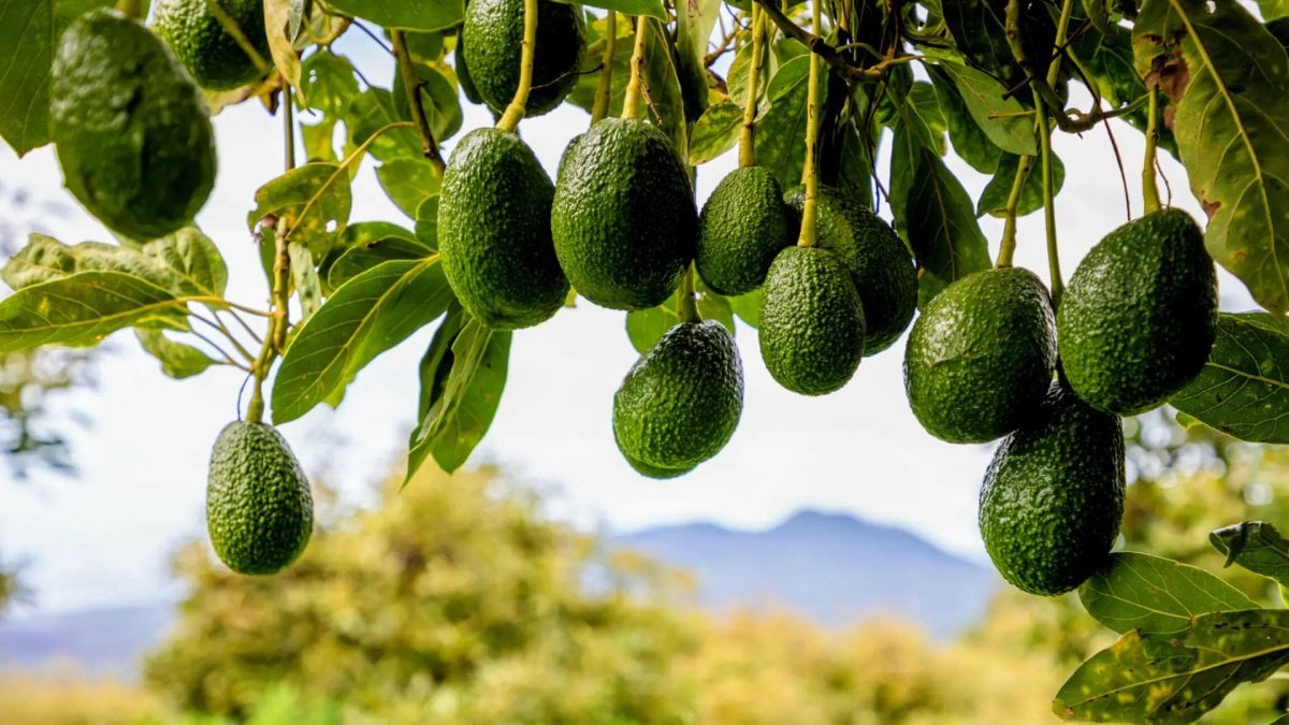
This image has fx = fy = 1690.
Q1. Quick check: the green avocado near column 129, row 128 wider than 3.2 cm?
A1. Yes

Q2. Let me know the length of the green avocado near column 129, row 128. [centimetres]
A2. I'd put the green avocado near column 129, row 128 at 9.1 cm.

